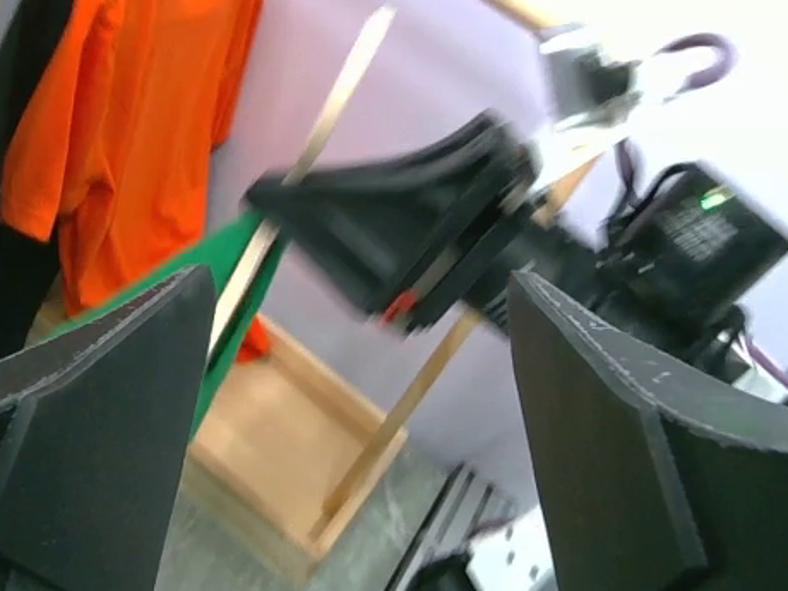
Q1. What lateral offset do the fingertips have to make up to be aligned with the green cloth at (220,250) in centimetres?
A1. 7.1cm left.

Q2. Tell me how far into the scene the green cloth at (220,250) sits, measured from the camera. [centimetres]
A2. 30.6cm.

